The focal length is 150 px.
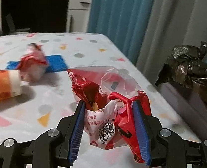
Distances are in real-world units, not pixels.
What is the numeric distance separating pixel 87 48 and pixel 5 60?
0.961 ft

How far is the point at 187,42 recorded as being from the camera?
0.471m

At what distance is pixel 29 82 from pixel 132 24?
1.843ft

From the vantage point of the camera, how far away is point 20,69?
31.5 cm

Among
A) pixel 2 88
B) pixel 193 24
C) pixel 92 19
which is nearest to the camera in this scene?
pixel 2 88

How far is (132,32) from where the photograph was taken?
2.323 ft

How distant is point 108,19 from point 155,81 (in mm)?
606

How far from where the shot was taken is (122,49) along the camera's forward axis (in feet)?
2.728

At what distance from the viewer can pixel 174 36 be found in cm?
51.9

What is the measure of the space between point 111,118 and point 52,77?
0.290 metres

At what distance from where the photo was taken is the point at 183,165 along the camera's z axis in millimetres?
53

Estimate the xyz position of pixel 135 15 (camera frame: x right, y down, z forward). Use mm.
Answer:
(152, -325, 659)

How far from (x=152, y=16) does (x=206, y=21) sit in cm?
23.1

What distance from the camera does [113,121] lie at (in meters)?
0.118

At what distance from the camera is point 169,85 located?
0.346 metres

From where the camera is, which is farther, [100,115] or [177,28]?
[177,28]

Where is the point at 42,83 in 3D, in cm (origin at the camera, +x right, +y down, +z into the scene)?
(-14.6, 0.1, 34.6)

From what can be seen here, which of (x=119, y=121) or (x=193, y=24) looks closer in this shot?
(x=119, y=121)

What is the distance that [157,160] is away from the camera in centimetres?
6.5

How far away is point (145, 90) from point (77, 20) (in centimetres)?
123.0

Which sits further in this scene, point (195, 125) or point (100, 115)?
point (195, 125)

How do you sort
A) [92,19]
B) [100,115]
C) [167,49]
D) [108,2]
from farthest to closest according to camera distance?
[92,19] → [108,2] → [167,49] → [100,115]

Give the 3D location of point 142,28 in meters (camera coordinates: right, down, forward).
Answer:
(0.175, -0.247, 0.634)
